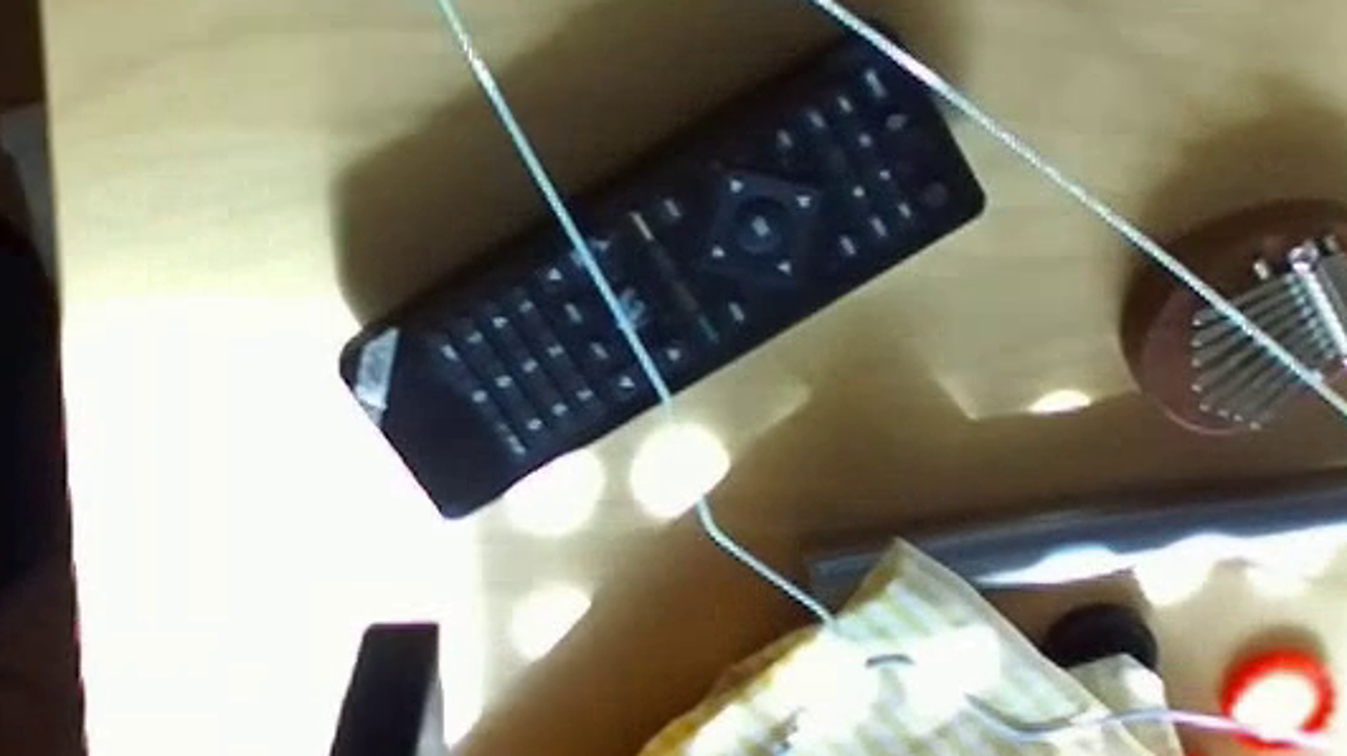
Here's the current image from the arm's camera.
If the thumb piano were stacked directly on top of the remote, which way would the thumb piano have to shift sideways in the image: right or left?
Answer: left
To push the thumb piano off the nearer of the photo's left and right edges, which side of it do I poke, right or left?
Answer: left
